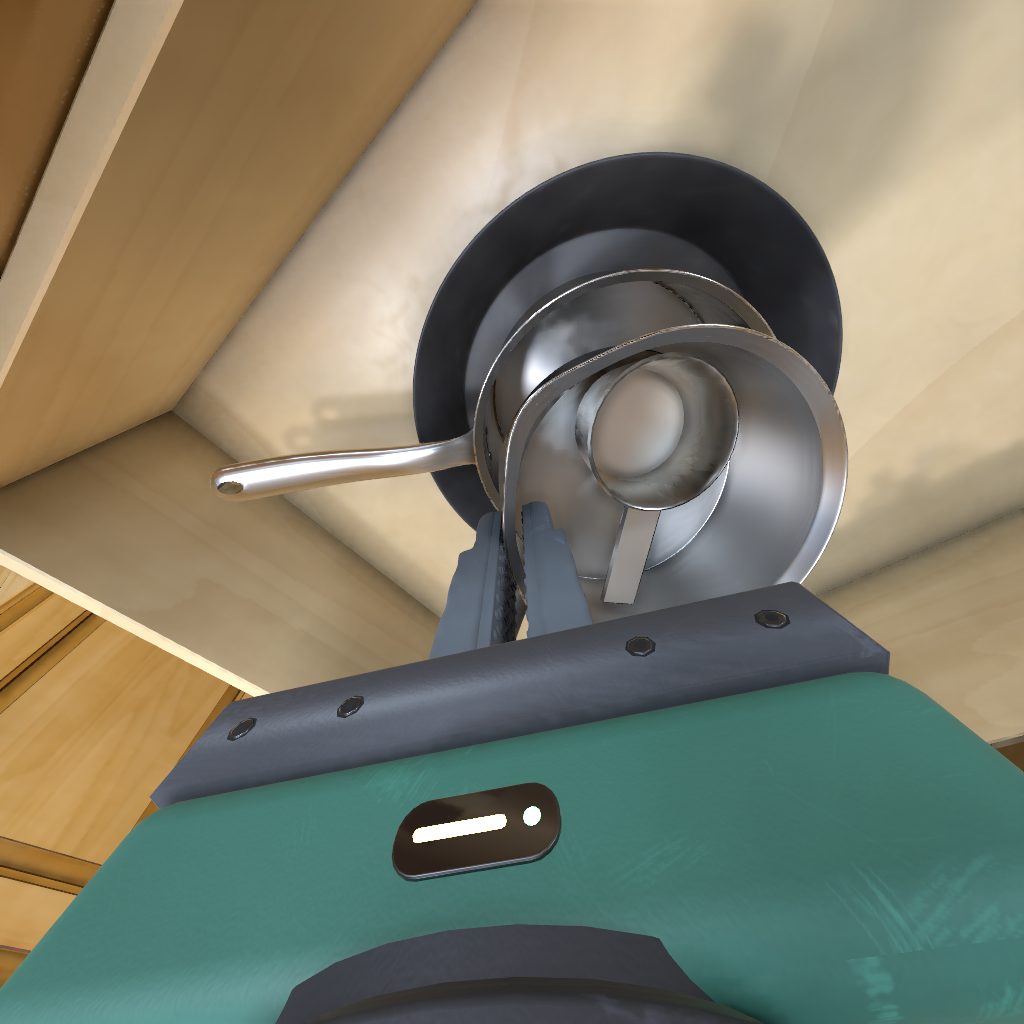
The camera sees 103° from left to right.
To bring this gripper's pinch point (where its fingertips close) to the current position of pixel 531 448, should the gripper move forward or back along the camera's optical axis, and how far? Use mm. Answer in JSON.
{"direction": "forward", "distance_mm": 21}

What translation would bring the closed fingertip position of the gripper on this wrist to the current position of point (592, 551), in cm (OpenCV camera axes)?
(4.3, 1.4, 4.6)

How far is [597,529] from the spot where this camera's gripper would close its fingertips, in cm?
6.2

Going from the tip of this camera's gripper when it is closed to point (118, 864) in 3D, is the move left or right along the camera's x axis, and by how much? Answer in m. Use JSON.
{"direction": "left", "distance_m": 0.054}

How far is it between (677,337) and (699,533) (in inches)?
5.25

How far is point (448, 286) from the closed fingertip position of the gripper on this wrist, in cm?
15.6

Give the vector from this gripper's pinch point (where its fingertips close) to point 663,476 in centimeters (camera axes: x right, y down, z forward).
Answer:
(7.4, -2.7, 2.0)

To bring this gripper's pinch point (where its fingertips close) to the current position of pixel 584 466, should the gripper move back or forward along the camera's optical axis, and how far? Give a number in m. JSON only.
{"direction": "forward", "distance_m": 0.028}

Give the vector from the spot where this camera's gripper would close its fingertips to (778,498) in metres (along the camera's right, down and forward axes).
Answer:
(0.122, -0.015, 0.003)

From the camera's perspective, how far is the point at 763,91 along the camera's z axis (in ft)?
0.731

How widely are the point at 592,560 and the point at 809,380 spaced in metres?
0.131

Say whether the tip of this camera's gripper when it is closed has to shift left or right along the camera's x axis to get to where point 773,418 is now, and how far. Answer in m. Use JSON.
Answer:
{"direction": "right", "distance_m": 0.112}

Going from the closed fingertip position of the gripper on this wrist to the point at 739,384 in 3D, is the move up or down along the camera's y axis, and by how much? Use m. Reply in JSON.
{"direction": "up", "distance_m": 0.066}

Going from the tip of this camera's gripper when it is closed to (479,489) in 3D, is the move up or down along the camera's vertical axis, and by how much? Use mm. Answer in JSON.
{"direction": "up", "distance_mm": 28}

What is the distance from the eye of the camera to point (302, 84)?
0.527 ft

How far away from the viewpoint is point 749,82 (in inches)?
8.71

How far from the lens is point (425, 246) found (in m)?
0.267

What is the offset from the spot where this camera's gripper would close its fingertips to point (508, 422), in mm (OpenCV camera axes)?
(-6, -80, 136)

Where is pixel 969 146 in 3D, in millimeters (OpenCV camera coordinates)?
(264, -211, 233)

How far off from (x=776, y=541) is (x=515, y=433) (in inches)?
5.40
